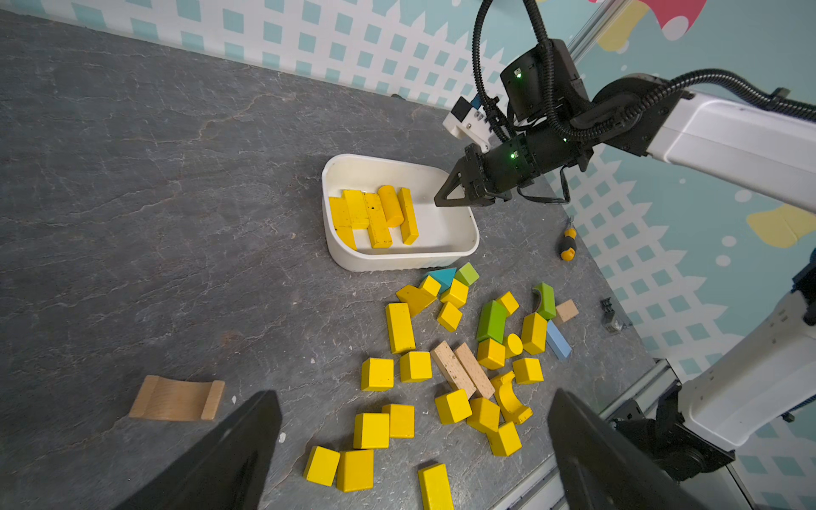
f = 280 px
Operator: To close the horizontal gap between the green block located at x=491, y=320 and the gripper by moving only the green block located at x=491, y=320, should it be shifted right or left?
Robot: left
Operator: As seen from the camera, a string stretched from the tan arch block located at x=175, y=398 to the gripper would run in which direction, right or left?
Robot: right
Operator: If the arm carries something sideways from the green block located at x=491, y=320 to the tan arch block located at x=175, y=398, which direction does it move across the picture, right or left?
Robot: left
Operator: Making a collage where they overlap and the real depth order is kept, which of the tan arch block located at x=175, y=398 or the green block located at x=491, y=320 goes in front?
Robot: the tan arch block
Operator: If the photo is rotated 90 degrees clockwise, which ends up farther left: the green block located at x=491, y=320 or the tan arch block located at x=175, y=398?
Robot: the tan arch block
